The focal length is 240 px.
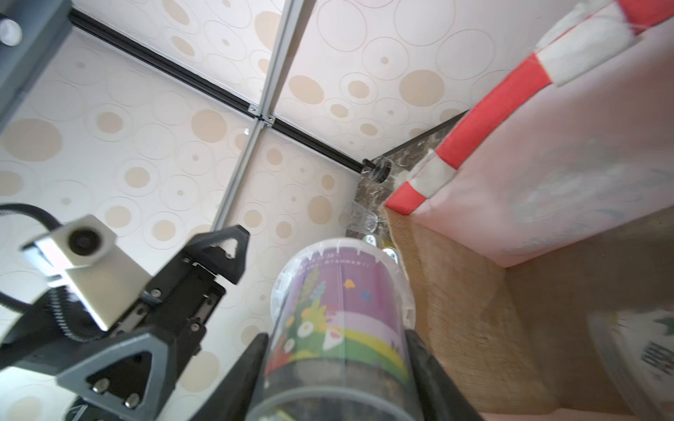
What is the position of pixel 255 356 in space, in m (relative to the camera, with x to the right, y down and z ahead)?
(-0.027, 0.046, 0.078)

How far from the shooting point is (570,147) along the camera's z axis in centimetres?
20.7

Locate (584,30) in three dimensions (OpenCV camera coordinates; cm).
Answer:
(15.9, -10.6, 15.0)

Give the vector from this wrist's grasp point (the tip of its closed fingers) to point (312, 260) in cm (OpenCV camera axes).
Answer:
(-1.1, -2.9, 0.9)

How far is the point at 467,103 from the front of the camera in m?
0.556

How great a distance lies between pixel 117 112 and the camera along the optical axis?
0.668m

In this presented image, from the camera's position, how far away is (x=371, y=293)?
8.7 cm

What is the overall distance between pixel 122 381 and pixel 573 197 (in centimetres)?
41.6

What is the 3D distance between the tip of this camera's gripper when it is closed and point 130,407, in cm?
16.7

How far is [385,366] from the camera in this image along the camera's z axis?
67 mm

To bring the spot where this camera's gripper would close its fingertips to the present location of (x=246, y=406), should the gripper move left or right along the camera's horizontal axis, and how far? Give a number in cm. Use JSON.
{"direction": "left", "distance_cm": 2.6}

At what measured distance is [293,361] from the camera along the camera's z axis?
6.5 cm

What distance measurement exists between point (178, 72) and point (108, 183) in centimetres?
36.4

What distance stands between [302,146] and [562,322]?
0.824 metres

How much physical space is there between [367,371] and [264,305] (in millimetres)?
812

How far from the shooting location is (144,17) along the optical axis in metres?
0.594

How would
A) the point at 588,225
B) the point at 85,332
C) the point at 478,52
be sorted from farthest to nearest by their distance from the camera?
the point at 478,52, the point at 588,225, the point at 85,332

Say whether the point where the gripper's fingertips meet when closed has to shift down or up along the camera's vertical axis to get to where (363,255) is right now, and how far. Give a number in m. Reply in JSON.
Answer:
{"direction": "up", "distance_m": 0.032}

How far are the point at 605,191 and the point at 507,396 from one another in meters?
0.212

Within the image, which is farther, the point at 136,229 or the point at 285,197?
the point at 285,197

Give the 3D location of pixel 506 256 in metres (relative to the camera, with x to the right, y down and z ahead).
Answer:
(0.237, 0.062, 0.327)

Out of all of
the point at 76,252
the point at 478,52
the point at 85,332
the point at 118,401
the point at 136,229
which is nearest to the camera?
the point at 118,401

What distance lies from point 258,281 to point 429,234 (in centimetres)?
67.0

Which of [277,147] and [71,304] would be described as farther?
[277,147]

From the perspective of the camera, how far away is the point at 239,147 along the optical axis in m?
0.804

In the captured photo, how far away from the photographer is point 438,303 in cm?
21.9

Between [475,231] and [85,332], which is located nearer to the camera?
[85,332]
